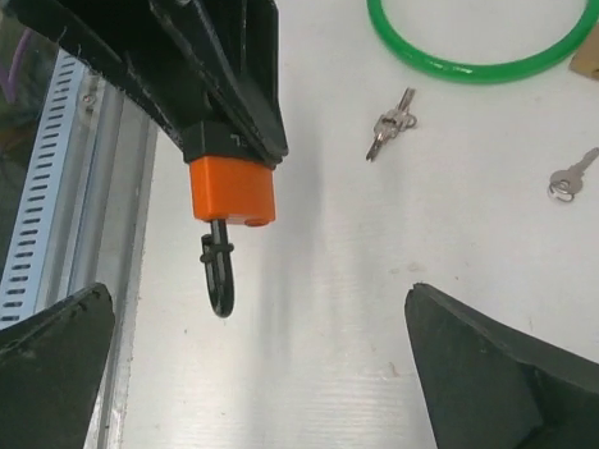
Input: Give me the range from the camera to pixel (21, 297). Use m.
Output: About 0.387 meters.
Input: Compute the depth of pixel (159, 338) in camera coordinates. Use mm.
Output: Around 350 millimeters.
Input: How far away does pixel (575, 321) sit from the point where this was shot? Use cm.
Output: 31.2 centimeters from the camera.
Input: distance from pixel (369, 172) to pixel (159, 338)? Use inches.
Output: My estimate is 7.8 inches.
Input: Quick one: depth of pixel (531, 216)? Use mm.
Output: It's about 345 millimeters away.
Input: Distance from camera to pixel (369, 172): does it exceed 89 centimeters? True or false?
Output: False
